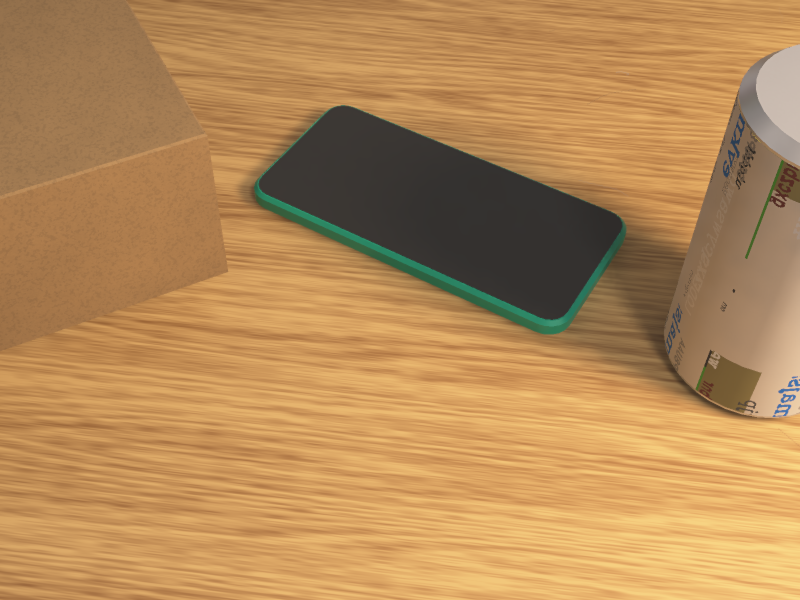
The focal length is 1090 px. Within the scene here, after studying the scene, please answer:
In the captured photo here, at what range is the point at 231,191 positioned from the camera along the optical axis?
47.0 cm

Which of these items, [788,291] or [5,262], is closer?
[788,291]

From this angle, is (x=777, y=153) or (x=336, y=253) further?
(x=336, y=253)

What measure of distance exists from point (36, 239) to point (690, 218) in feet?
0.867

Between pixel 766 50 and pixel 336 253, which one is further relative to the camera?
pixel 766 50

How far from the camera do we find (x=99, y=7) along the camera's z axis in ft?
1.418

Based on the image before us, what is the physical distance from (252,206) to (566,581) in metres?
0.207

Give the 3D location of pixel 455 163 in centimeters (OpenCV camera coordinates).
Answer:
(2.4, -5.9, 47.2)

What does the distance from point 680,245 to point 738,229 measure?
4.40 inches

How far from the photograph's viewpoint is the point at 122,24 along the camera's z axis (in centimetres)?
42.5

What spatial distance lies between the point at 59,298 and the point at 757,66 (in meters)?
0.257

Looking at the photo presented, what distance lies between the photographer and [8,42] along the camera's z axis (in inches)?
16.39

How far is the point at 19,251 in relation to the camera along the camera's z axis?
1.250ft

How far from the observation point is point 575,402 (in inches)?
15.75

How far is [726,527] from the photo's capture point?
0.368m

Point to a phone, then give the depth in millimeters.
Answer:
(445, 217), 450 millimeters

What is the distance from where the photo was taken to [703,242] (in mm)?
365

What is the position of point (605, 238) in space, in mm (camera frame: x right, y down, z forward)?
(84, -25, 444)
